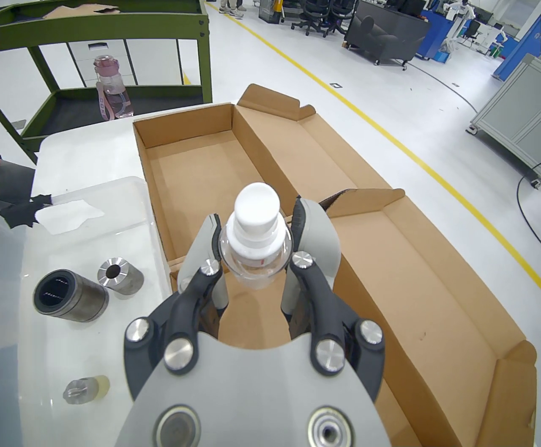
Given point (x=103, y=307) and the green cart seen at (x=105, y=17), return the one farther from the camera. the green cart seen at (x=105, y=17)
Find the depth of the small metal pin seen at (x=84, y=388). No need to be exact. about 19 cm
Distance between the black linear bearing seen at (x=69, y=295) and the green cart seen at (x=105, y=17) please
No need to be exact. about 61 cm
how far away is the black linear bearing seen at (x=69, y=295) from the camera in this shot
No need to be exact. about 21 cm
the depth at the white cap seen at (x=257, y=236)? No need to be exact. about 8 cm
When you look at this photo, can you tell me which of the two, the metal cylinder seen at (x=120, y=274) or point (x=81, y=52), is positioned farther away from the camera that took it? point (x=81, y=52)
How far into the scene is point (x=134, y=218), counting from the camera? No need to be exact. about 33 cm
